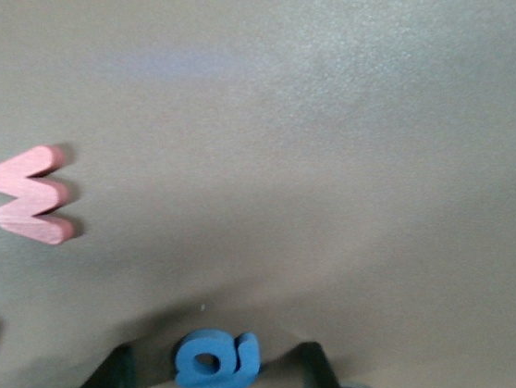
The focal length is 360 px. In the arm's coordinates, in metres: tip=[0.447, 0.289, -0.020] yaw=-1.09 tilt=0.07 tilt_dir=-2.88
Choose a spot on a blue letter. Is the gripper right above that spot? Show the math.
Blue letter: at (217, 360)
Where the gripper would land: (217, 354)
Offset right in the picture ~ 0.001 m
Offset up in the picture ~ 0.007 m
Picture right, in the arm's axes = (cos(yaw), sin(yaw)) = (cos(-1.09), sin(-1.09)) = (0.462, -0.887)
Picture up, in the arm's axes = (-sin(yaw), cos(yaw)) = (0.887, 0.462)
Move = offset right * picture right + offset up * picture up = 0.001 * (0.462, -0.887) + 0.007 * (0.887, 0.462) = (0.007, 0.002) m
Target = tip + move = (0.447, 0.289) + (0.007, 0.002) = (0.454, 0.291) m
Distance to move = sqrt(0.007**2 + 0.002**2) = 0.007 m
Lined up (within 0.02 m)? 0.007 < 0.02, so yes
